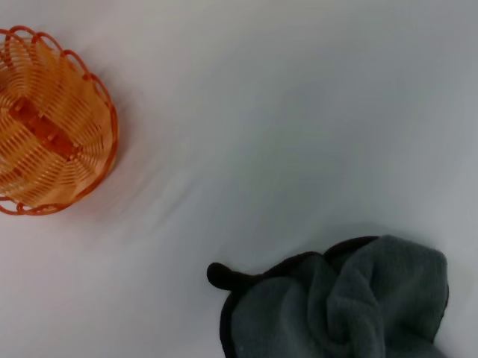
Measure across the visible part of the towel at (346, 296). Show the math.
Physical span ≈ 14.2 cm
Endpoints: (228, 296), (447, 296)
Span in pixels = 447 − 228 = 219 px
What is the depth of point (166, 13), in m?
0.337
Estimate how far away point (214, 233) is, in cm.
32.9
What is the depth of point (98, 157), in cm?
32.1
